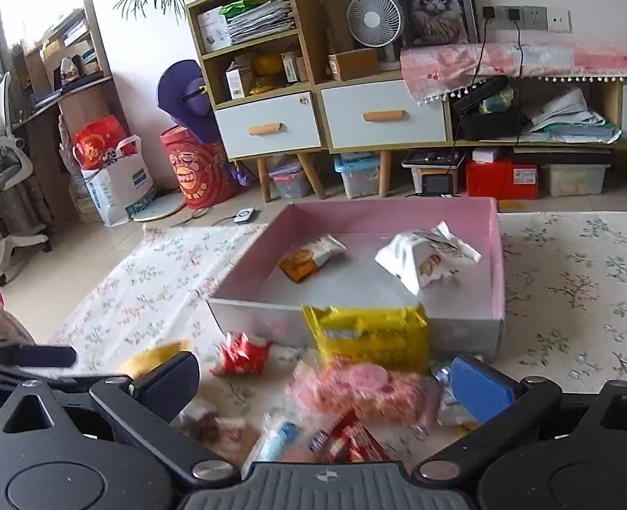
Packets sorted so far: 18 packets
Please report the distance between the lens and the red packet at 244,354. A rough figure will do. Around 294 millimetres.
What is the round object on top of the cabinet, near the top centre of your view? It is a small white fan.
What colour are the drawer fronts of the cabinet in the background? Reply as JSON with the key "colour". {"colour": "white"}
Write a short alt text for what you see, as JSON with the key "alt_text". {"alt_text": "A robot gripper facing an open box and assorted packets on a floral cloth, with cabinets behind"}
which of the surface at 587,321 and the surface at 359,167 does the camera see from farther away The surface at 359,167.
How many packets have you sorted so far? 18 packets
